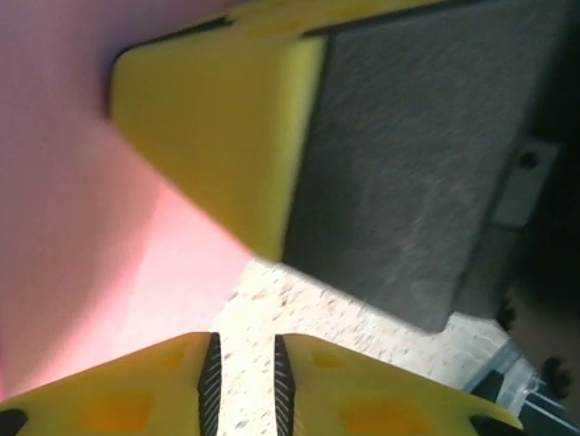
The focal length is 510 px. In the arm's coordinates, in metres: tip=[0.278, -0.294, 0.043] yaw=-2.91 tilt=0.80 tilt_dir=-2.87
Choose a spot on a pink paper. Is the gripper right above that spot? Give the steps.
Pink paper: at (107, 266)
Where the gripper would land: (137, 274)
Gap right in the image ~ -0.007 m
Gap up in the image ~ 0.006 m
Image right, in the arm's axes = (cos(yaw), sin(yaw)) = (cos(-2.91), sin(-2.91)) = (-0.973, -0.230)
Image up, in the arm's axes = (-sin(yaw), cos(yaw)) = (0.230, -0.973)
Move = gap right * image right + gap up * image up = -0.007 * (-0.973, -0.230) + 0.006 * (0.230, -0.973) = (0.008, -0.004) m
Target = tip + move = (0.278, -0.294) + (0.008, -0.004) = (0.286, -0.298) m
Distance to move = sqrt(0.008**2 + (-0.004)**2) = 0.009 m
Lined up (within 0.02 m)? 0.009 < 0.02, so yes
